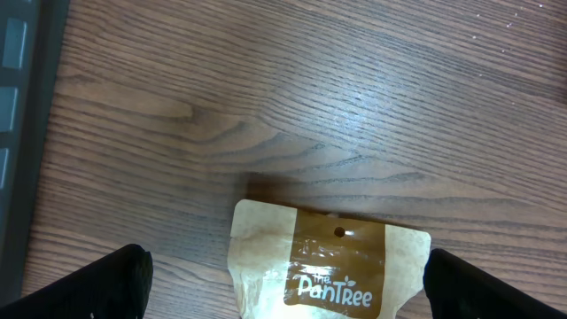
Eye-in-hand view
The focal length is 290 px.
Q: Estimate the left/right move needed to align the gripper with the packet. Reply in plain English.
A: It comes to 2.4 centimetres to the right.
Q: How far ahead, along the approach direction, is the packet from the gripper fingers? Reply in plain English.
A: The packet: 7.3 centimetres.
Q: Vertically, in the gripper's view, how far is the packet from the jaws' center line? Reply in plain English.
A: Offset is 7.9 centimetres down.
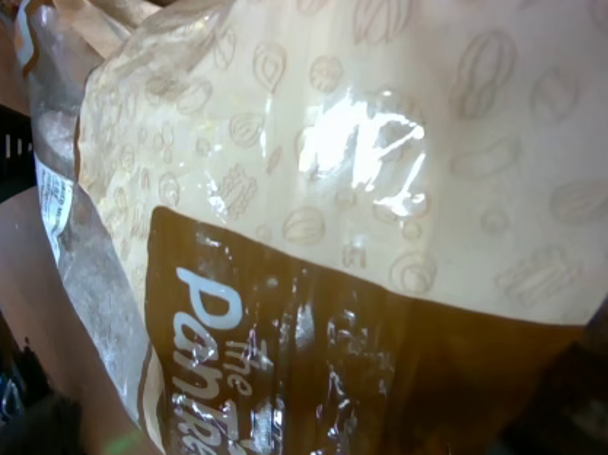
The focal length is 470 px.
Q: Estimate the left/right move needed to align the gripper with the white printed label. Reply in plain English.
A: It comes to 7.0 centimetres to the left.
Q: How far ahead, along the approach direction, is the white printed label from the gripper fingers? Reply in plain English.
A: The white printed label: 6.8 centimetres.
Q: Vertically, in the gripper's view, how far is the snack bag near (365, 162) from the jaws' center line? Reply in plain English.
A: Offset is 5.3 centimetres up.
